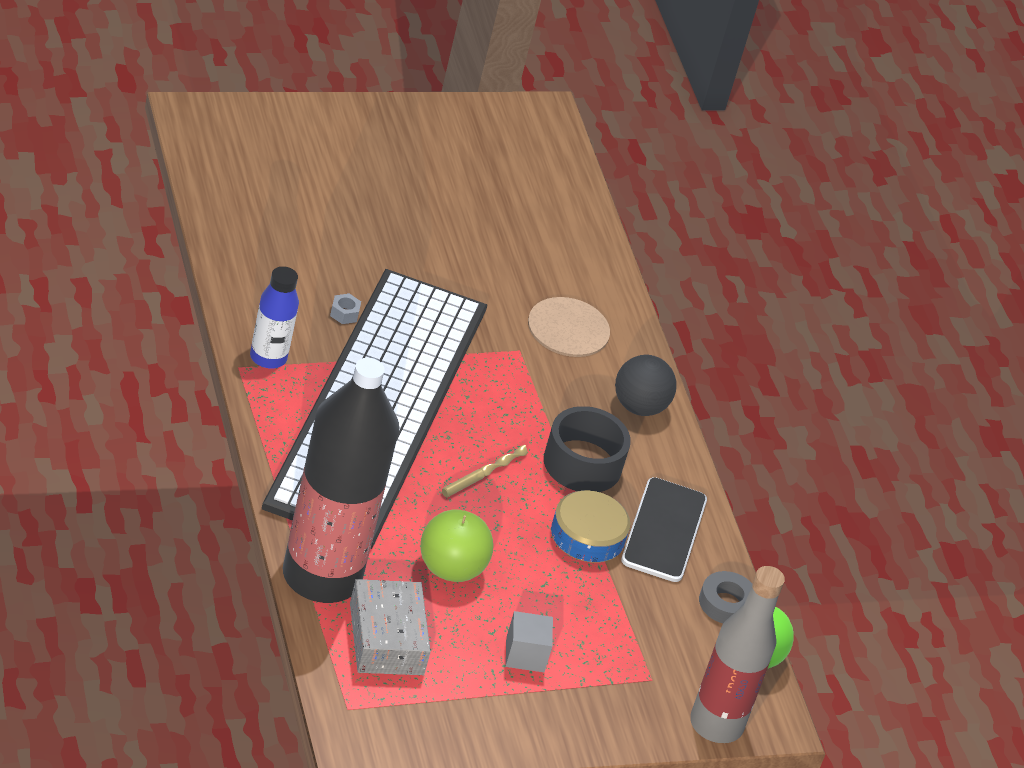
**What is the distance between the camera and the phone at pixel (664, 529)? Reply in plain English.**
12.3 feet from the camera.

**At what distance from the camera does the can at pixel (590, 526) appear? Reply in plain English.**
Close to 12.1 feet.

**Estimate the distance from the camera to the surface at (523, 148). Reply in plain English.**
Around 13.8 feet.

**Quick check: how far is the can at pixel (590, 526) from the bottle at pixel (738, 662)? Reply in plain English.**
1.0 feet

